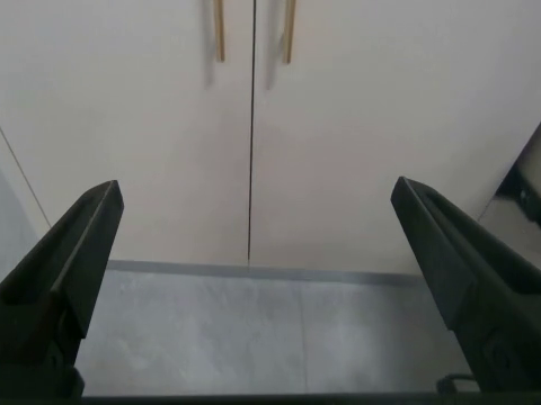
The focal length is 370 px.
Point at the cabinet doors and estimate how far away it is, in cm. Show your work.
Pixel: (357, 124)
Opposite edges: (254, 137), (528, 137)
Apparent span = 528 − 254 = 274 px
True span ≈ 41.5 cm
Depth = focal length × true span ÷ apparent span = 370 × 41.5 ÷ 274 = 56.0 cm
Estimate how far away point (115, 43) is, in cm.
48.2
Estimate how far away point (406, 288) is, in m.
0.889
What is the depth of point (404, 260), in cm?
77.5
